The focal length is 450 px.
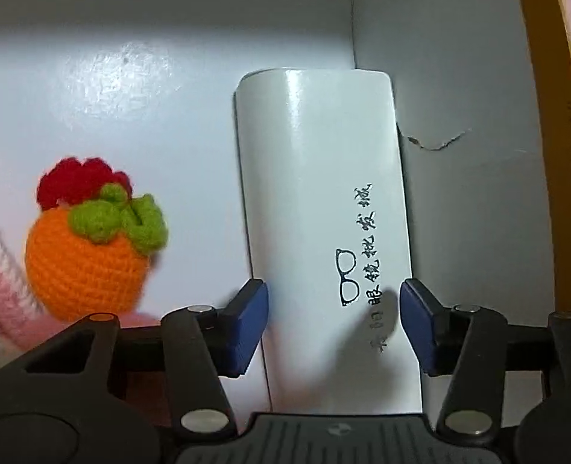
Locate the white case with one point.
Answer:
(324,203)

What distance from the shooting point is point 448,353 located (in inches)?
4.21

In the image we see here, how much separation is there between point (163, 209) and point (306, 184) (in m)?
0.058

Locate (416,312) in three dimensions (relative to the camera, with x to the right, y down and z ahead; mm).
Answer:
(39, 25, 131)

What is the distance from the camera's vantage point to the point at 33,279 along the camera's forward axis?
5.38 inches

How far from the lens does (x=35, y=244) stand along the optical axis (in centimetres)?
13.9

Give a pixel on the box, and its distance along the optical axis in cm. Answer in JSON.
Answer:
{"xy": [541, 34], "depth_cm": 12.1}

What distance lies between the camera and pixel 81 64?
0.160 meters

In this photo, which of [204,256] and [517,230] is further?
[204,256]

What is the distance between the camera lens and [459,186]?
163 mm

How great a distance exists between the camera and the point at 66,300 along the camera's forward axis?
136mm

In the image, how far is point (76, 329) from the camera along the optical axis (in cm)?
9.3

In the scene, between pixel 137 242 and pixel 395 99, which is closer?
pixel 137 242

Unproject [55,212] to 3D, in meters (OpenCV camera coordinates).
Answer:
(-0.083, -0.005, 0.146)

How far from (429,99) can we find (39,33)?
165 millimetres

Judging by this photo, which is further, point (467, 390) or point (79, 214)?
point (79, 214)

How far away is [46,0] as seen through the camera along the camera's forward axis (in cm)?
15.1

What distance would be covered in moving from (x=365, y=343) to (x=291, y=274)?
4.1 cm

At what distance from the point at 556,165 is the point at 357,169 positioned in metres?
0.075
